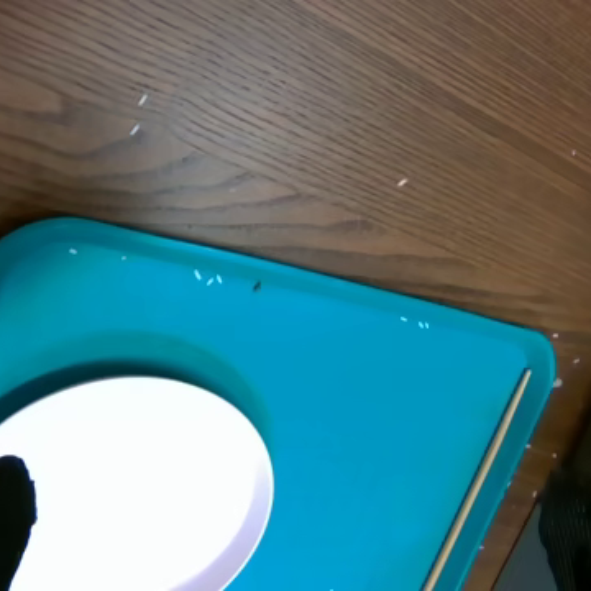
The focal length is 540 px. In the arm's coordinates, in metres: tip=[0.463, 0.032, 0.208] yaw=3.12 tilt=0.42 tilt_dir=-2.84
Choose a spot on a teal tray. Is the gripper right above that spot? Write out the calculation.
Teal tray: at (370, 376)
Where the gripper would land: (133, 246)
Error right in the image ≈ 0.149 m
Error up in the image ≈ -0.106 m
Image right, in the arm's axes = (cos(yaw), sin(yaw)) = (cos(3.12), sin(3.12)) = (-1.000, 0.022)
Image up, in the arm's axes = (-sin(yaw), cos(yaw)) = (-0.022, -1.000)
Move = error right × image right + error up × image up = 0.149 × (-1.000, 0.022) + (-0.106) × (-0.022, -1.000) = (-0.147, 0.109) m
Target = tip + move = (0.463, 0.032) + (-0.147, 0.109) = (0.316, 0.141) m
Length of the move = √((-0.147)² + 0.109²) = 0.183 m
Lined up (within 0.02 m)? 0.183 ≥ 0.02, so no
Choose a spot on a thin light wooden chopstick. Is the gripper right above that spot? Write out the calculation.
Thin light wooden chopstick: at (522, 384)
Where the gripper would land: (133, 246)
Error right in the image ≈ 0.290 m
Error up in the image ≈ -0.138 m
Image right, in the arm's axes = (cos(yaw), sin(yaw)) = (cos(3.12), sin(3.12)) = (-1.000, 0.022)
Image up, in the arm's axes = (-sin(yaw), cos(yaw)) = (-0.022, -1.000)
Move = error right × image right + error up × image up = 0.290 × (-1.000, 0.022) + (-0.138) × (-0.022, -1.000) = (-0.287, 0.144) m
Target = tip + move = (0.463, 0.032) + (-0.287, 0.144) = (0.176, 0.176) m
Length of the move = √((-0.287)² + 0.144²) = 0.321 m
Lined up (within 0.02 m)? 0.321 ≥ 0.02, so no
